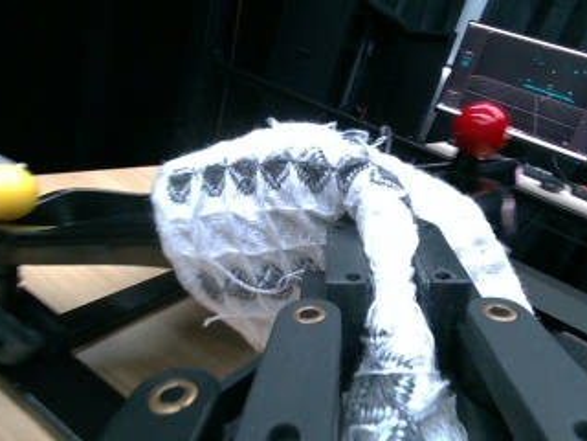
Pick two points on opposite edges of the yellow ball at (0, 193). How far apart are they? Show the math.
True size ~ 3.0 cm
Opposite edges: (0, 164), (0, 219)
Size in pixels = 219 - 164 = 55 px
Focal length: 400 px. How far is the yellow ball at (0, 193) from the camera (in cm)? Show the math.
Distance = focal length * true size / size in pixels = 400 * 3.0 / 55 = 21.8 cm
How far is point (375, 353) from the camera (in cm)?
7.6
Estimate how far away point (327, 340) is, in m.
0.064
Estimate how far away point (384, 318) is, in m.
0.079
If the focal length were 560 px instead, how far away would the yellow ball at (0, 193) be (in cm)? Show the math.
Distance = focal length * true size / size in pixels = 560 * 3.0 / 55 = 30.5 cm
